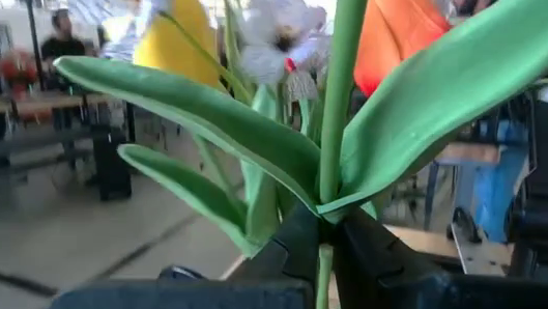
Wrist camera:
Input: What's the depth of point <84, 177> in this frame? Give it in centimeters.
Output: Roughly 355 cm.
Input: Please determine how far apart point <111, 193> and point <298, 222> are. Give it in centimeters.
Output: Roughly 339 cm.
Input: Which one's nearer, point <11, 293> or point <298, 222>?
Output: Point <298, 222>.
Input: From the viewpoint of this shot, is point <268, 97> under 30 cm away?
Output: Yes.
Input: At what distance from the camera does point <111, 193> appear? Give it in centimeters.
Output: Roughly 312 cm.
